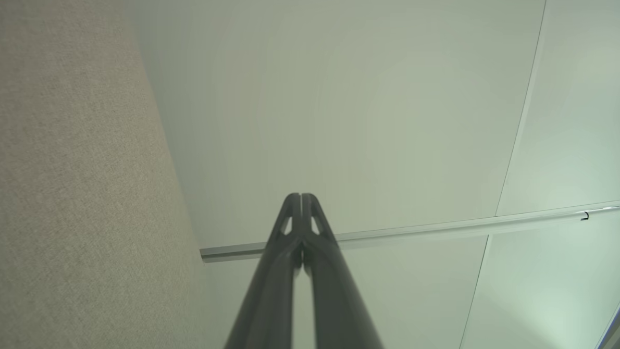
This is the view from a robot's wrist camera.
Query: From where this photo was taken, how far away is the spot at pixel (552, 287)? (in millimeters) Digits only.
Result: 998
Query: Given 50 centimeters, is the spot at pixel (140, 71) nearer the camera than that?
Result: yep
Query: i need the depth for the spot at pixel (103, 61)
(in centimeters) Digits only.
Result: 26.4
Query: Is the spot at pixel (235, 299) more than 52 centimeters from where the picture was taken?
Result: yep
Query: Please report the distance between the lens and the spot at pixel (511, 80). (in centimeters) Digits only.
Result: 69.2
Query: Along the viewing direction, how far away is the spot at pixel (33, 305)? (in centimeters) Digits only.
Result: 14.6
